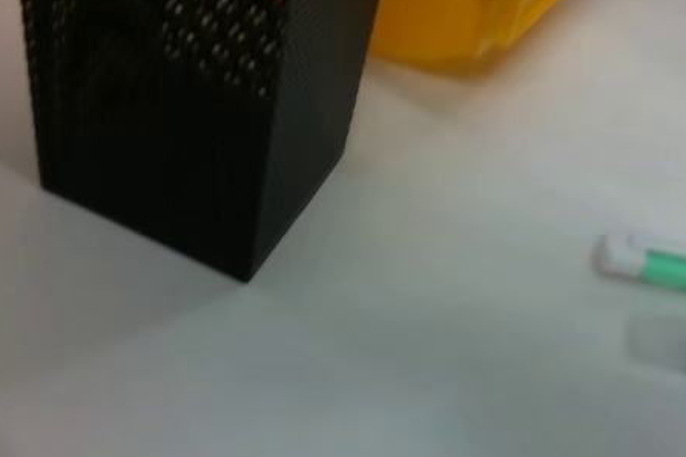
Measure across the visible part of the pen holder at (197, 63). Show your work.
Actual span ~ 9.3 cm
Edges: (34, 110), (352, 110)
Span in pixels = 352 - 34 = 318 px
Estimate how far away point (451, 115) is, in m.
0.344
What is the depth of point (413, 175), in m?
0.320
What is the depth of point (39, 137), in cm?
26.7
